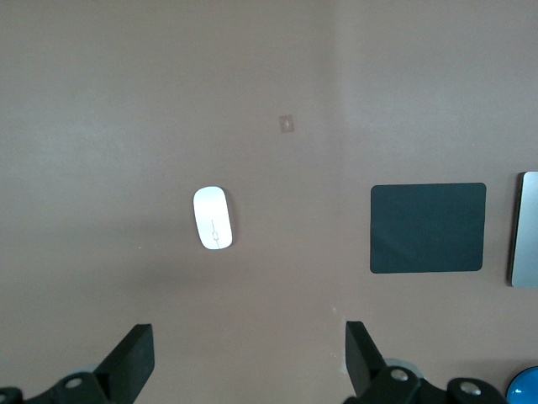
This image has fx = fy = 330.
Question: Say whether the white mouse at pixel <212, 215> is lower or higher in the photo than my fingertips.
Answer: higher

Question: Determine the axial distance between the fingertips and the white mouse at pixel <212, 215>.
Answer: 41.8 cm

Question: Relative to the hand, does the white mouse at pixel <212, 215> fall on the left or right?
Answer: left

